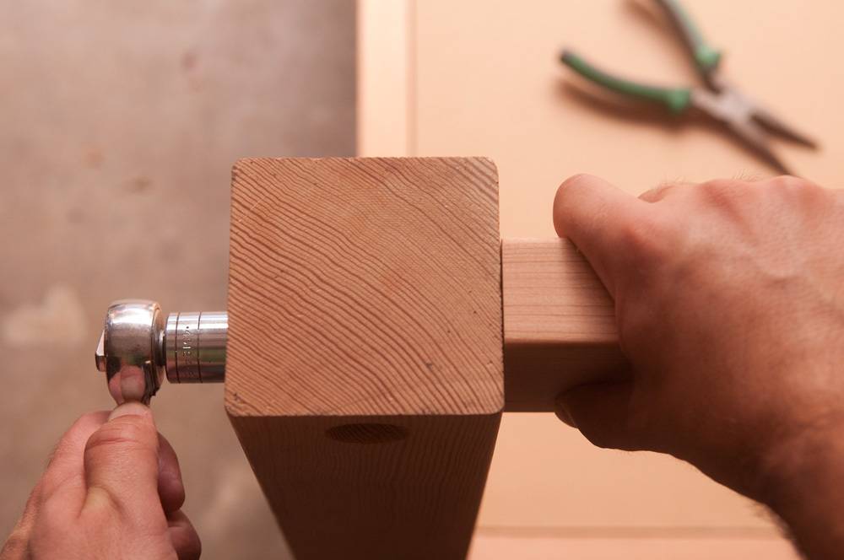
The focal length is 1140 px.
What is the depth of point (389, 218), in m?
0.389
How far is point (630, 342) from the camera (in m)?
0.387
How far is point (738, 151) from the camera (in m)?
0.708
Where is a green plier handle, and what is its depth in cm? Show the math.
Location: (629, 86)
Endpoints: (559, 59), (688, 105)
Size in the image = sqrt((688 - 559)^2 + (105 - 59)^2) = 137 px
Actual size ≈ 8.5 cm
Distance from the camera = focal length * actual size / size in the image = 1140 * 8.5 / 137 = 70.7 cm
